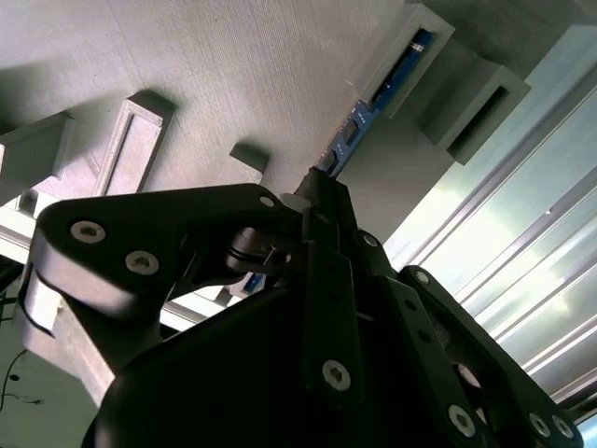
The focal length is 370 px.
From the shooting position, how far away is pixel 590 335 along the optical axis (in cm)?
22.4

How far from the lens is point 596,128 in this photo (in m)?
0.162

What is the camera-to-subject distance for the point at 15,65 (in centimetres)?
15.5

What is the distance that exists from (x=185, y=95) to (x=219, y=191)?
0.228 feet

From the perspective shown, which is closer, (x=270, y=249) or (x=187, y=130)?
(x=270, y=249)

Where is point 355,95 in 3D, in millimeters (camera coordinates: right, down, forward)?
(25, -53, 155)

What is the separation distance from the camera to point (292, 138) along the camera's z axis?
0.165 meters

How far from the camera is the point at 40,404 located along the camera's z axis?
1.506 m

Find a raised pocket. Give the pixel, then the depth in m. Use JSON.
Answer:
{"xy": [410, 42], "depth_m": 0.122}

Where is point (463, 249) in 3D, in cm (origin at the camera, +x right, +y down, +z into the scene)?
(8.9, 1.5, 19.8)

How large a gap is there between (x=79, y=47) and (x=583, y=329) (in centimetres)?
30.5

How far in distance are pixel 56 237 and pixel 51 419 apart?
197.8 centimetres

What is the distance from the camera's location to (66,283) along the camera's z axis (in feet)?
0.232

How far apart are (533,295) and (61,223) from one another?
0.766 ft

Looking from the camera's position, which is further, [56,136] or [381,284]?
[56,136]

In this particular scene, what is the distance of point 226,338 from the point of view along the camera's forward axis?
0.072 metres

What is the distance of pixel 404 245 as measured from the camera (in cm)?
19.8

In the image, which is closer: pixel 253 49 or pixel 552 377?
pixel 253 49
